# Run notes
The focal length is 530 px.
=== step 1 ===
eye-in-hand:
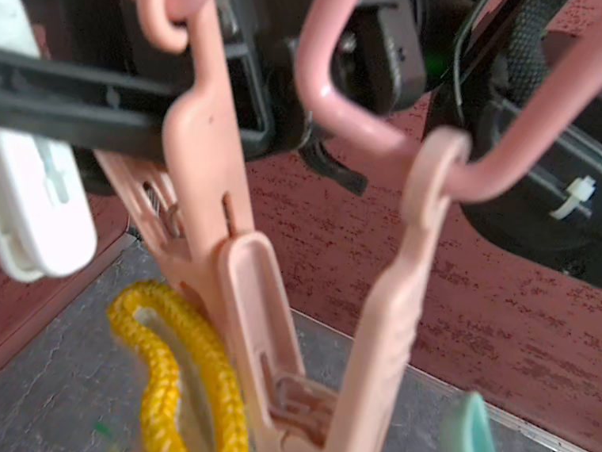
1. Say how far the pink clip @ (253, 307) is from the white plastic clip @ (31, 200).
The distance is about 45 millimeters.
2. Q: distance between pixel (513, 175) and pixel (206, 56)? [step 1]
49 millimeters or so.
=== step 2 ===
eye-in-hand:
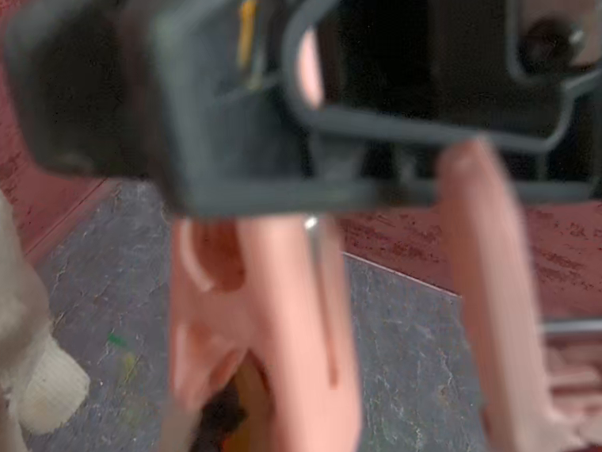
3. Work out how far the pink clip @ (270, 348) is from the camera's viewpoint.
About 61 millimeters from the camera.
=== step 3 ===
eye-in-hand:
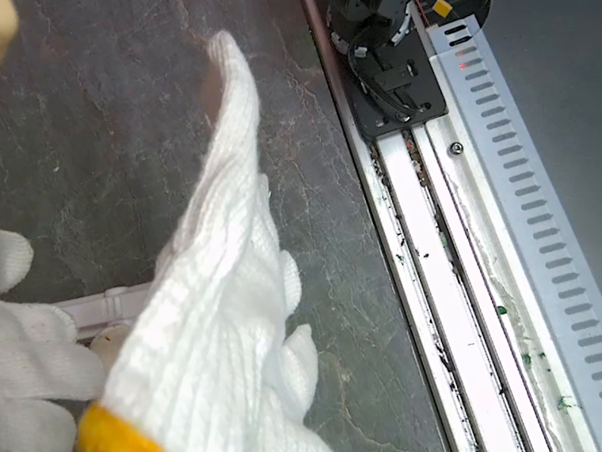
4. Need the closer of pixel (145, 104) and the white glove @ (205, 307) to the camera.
I'd say the white glove @ (205, 307).
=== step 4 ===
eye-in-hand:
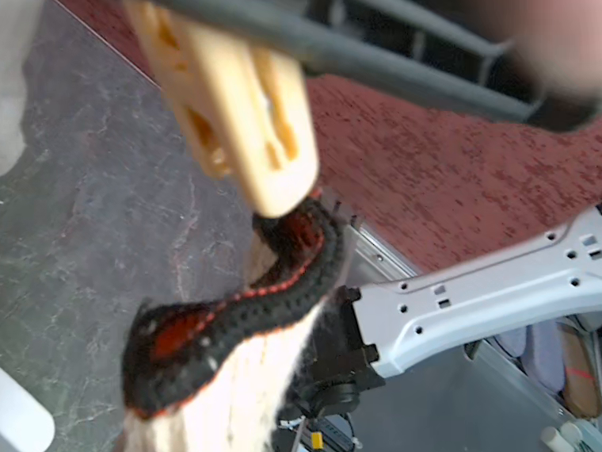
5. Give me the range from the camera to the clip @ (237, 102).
That's 68 millimeters.
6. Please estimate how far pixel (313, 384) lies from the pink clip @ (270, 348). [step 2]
About 7 millimeters apart.
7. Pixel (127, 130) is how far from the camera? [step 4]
608 millimeters or so.
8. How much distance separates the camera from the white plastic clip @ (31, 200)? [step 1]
It's 87 millimeters away.
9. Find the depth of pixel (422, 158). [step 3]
I'd estimate 464 millimeters.
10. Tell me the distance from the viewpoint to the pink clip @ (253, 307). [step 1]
Estimated at 103 millimeters.
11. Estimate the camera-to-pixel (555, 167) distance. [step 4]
About 685 millimeters from the camera.
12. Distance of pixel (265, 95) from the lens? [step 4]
Estimated at 71 millimeters.
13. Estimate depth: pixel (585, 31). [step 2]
Depth: 83 millimeters.
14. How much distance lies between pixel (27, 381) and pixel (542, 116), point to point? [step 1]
578 millimeters
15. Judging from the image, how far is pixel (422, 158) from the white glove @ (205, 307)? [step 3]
approx 393 millimeters
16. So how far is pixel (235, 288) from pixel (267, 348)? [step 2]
Estimated: 7 millimeters.
